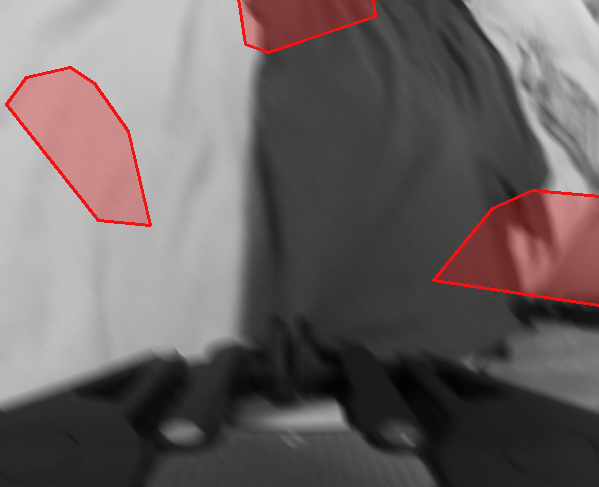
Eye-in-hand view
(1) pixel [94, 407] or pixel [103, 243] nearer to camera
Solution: pixel [94, 407]
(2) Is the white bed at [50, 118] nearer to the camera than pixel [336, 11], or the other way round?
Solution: the white bed at [50, 118]
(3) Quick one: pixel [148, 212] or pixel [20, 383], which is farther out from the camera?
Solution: pixel [148, 212]
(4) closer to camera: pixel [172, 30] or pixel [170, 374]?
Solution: pixel [170, 374]
